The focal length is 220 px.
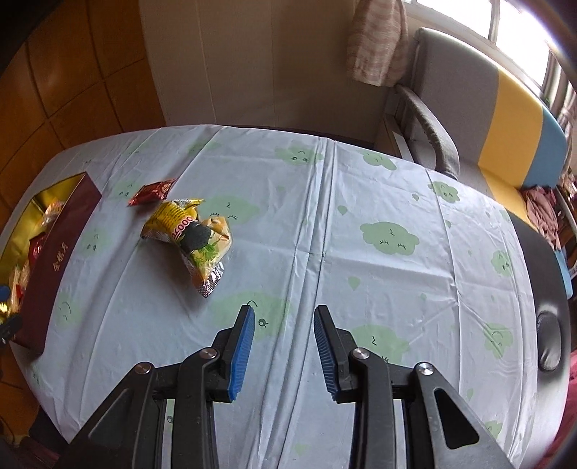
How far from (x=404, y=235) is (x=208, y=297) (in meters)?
0.216

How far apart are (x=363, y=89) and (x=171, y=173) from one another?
1061mm

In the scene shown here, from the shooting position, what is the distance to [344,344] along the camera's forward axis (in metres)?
0.087

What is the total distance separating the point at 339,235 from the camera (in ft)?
0.735

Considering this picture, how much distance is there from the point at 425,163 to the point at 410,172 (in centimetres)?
48.0

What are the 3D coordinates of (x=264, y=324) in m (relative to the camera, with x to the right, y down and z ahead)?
(-0.015, 0.059, 0.176)

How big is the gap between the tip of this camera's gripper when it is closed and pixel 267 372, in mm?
64

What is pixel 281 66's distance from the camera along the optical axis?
2.755ft

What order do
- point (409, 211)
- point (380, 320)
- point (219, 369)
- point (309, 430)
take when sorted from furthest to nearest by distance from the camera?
point (409, 211)
point (380, 320)
point (309, 430)
point (219, 369)

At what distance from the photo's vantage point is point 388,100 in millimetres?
815

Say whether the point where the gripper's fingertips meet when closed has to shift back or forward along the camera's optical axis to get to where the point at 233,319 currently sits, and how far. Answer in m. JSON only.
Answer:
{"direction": "forward", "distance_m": 0.048}

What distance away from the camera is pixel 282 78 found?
89.7 centimetres

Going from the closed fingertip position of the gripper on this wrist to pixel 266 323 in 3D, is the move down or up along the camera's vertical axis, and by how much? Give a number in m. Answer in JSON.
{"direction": "down", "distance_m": 0.022}

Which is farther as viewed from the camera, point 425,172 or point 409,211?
point 425,172

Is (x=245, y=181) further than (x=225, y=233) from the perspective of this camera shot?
Yes

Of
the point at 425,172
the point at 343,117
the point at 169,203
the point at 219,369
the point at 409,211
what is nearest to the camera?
the point at 219,369

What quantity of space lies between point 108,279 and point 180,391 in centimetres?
21.5

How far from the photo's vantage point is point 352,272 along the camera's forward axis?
0.203 meters

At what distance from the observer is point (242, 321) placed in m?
0.098

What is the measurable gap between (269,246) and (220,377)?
157 mm

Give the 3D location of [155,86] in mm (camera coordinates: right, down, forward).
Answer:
(-850, -1101, 976)

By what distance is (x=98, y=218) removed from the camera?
9.36 inches

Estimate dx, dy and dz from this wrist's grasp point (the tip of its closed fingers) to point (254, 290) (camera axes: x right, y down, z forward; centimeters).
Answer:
(-2.6, -0.3, 6.2)

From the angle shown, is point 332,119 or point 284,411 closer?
point 284,411

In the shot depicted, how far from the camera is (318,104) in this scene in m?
0.987

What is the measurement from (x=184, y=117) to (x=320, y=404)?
1642 millimetres

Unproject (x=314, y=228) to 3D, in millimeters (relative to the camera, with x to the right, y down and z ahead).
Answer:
(32, -24, 227)
